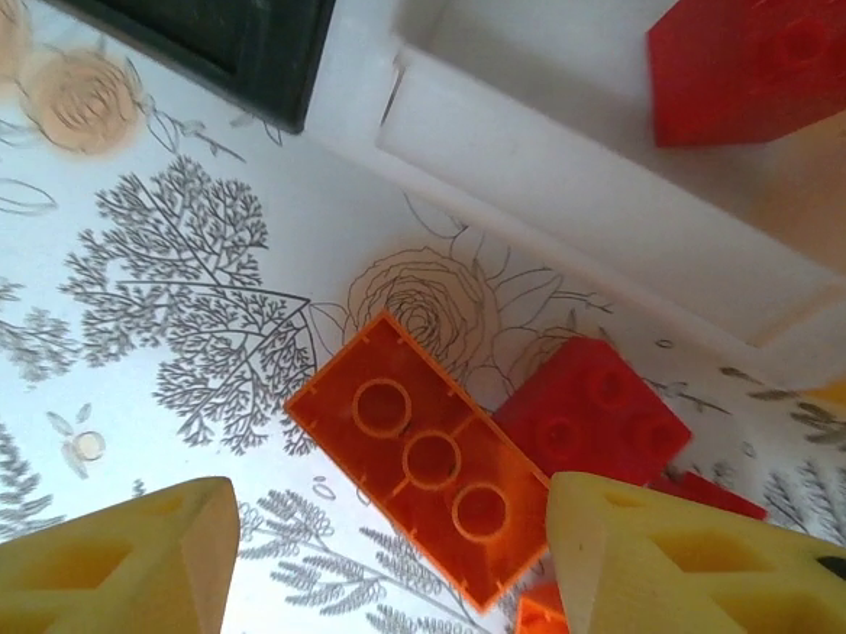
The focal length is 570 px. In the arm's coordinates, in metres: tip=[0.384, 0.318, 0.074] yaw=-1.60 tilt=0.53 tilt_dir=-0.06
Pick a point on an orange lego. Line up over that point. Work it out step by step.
Orange lego: pixel (384, 410)
Going straight down, the gripper lands at: (389, 459)
Offset right in the picture: about 0.000 m
Offset up in the picture: about 0.011 m
Picture right, in the arm's axes = (cos(yaw), sin(yaw)) = (cos(-1.60), sin(-1.60)) = (-0.029, -1.000)
Picture up, in the arm's axes = (-sin(yaw), cos(yaw)) = (1.000, -0.029)
Move = offset right * picture right + offset up * picture up = 0.000 * (-0.029, -1.000) + 0.011 * (1.000, -0.029) = (0.011, 0.000) m
New position = tip + move = (0.384, 0.318) + (0.011, 0.000) = (0.395, 0.318) m
Length of the move = sqrt(0.011^2 + 0.000^2) = 0.011 m
Lined up before moving (within 0.02 m)? 0.011 < 0.02, so yes
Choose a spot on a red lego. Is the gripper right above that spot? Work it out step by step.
Red lego: pixel (587, 416)
Going straight down, the gripper lands at: (389, 459)
Offset right in the picture: about 0.046 m
Offset up in the picture: about 0.008 m
Picture right, in the arm's axes = (cos(yaw), sin(yaw)) = (cos(-1.60), sin(-1.60)) = (-0.029, -1.000)
Picture up, in the arm's axes = (-sin(yaw), cos(yaw)) = (1.000, -0.029)
Move = offset right * picture right + offset up * picture up = 0.046 * (-0.029, -1.000) + 0.008 * (1.000, -0.029) = (0.007, -0.046) m
New position = tip + move = (0.384, 0.318) + (0.007, -0.046) = (0.391, 0.272) m
Length of the move = sqrt(0.007^2 + (-0.046)^2) = 0.047 m
Lined up (within 0.02 m)? 0.047 >= 0.02, so no
